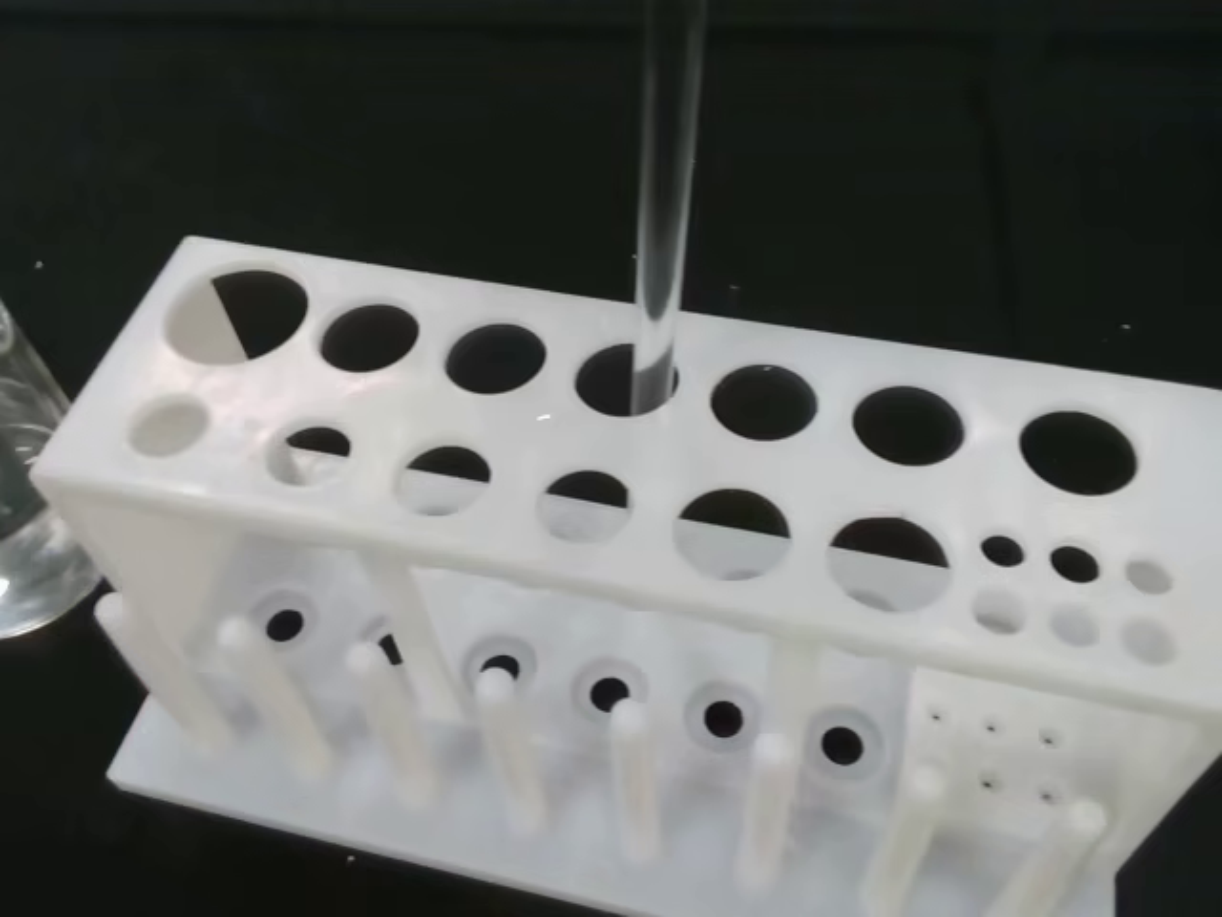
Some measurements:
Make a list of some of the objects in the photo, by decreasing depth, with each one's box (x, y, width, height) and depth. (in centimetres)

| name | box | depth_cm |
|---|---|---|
| clear glass beaker | [0, 302, 99, 336] | 30.5 |
| white plastic test tube rack | [34, 239, 1188, 678] | 20.3 |

